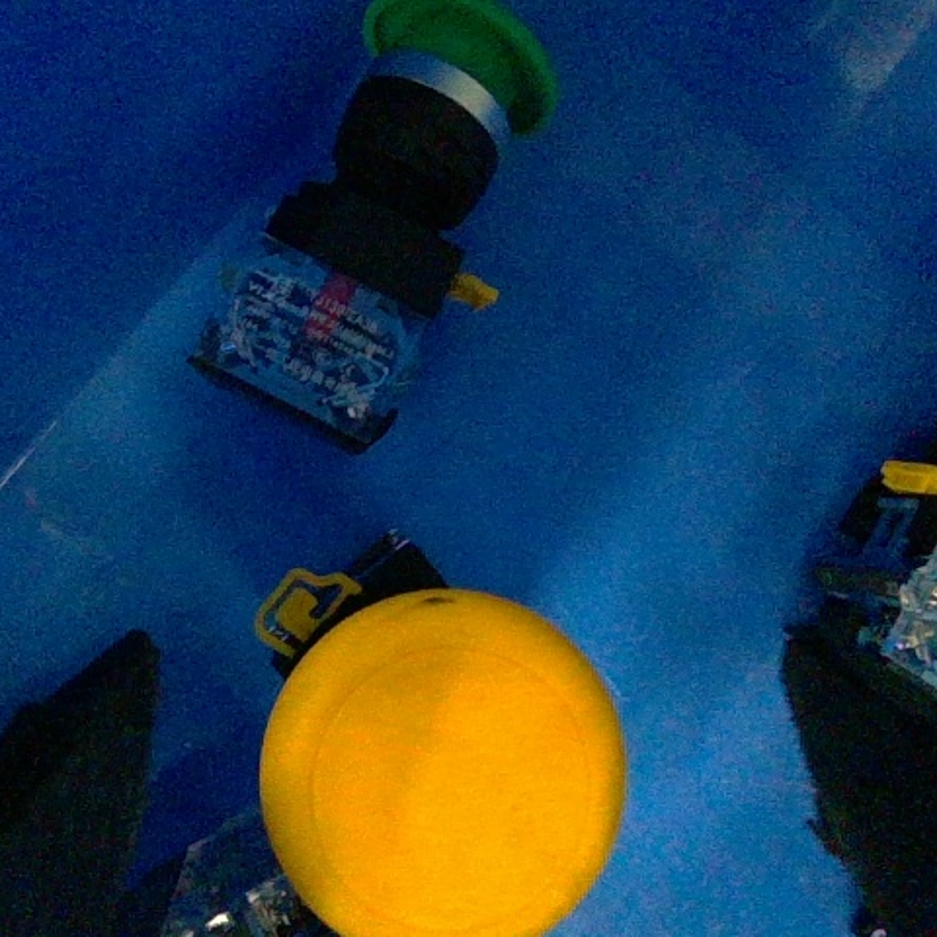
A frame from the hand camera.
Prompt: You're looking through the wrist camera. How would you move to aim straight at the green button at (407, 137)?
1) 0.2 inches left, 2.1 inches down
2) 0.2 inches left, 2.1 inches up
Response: 2

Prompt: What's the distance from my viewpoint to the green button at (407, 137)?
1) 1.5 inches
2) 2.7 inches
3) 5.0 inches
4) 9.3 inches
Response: 3

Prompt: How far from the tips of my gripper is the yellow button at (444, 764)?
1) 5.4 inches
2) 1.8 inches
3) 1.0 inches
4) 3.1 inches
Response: 3

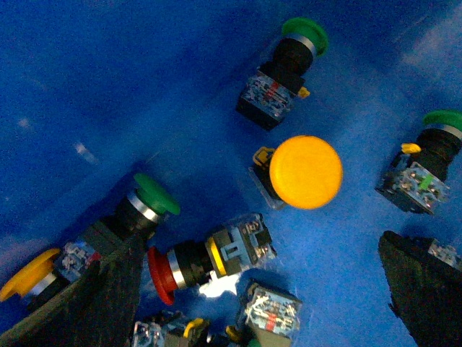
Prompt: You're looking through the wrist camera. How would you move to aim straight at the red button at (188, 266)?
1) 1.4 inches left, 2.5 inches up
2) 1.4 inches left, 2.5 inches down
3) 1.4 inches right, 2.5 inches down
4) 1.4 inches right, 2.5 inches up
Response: 2

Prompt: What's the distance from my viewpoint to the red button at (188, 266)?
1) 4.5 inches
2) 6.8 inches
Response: 2

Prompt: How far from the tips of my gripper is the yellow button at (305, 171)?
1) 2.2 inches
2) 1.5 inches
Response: 1

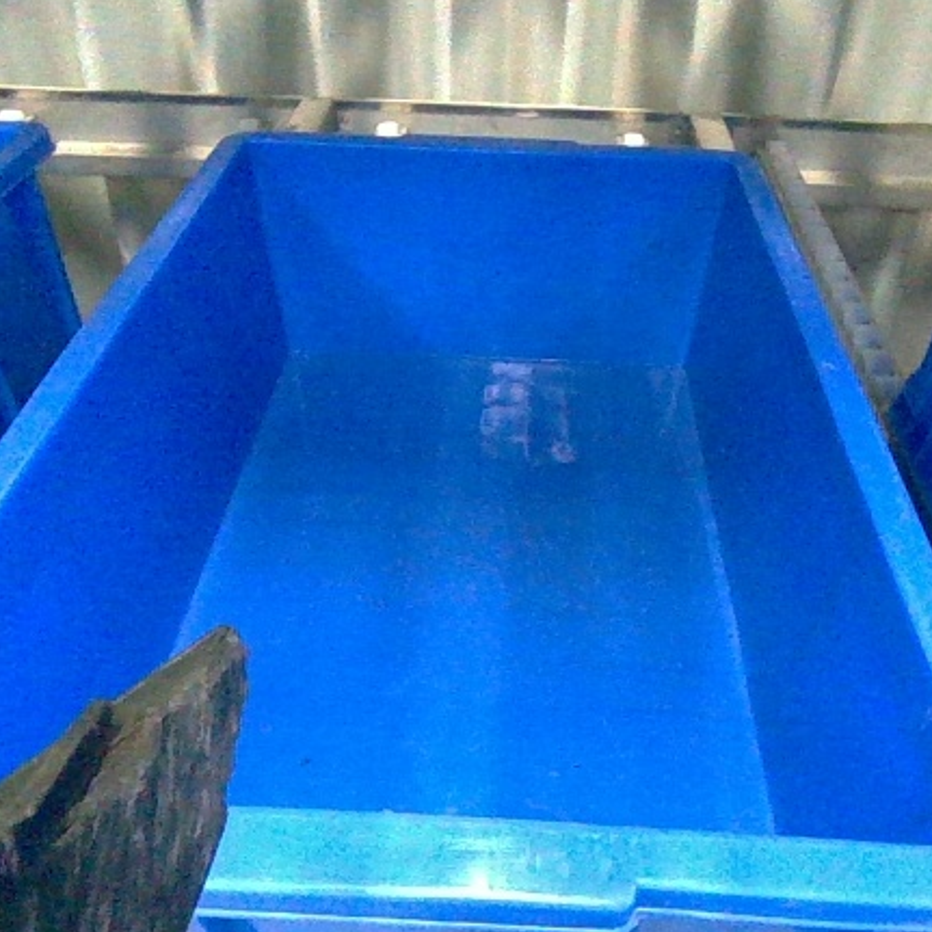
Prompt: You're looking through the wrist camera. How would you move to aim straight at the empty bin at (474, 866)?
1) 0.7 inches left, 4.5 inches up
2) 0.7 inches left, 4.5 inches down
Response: 2

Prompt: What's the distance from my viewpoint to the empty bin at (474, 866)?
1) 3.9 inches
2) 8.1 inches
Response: 2

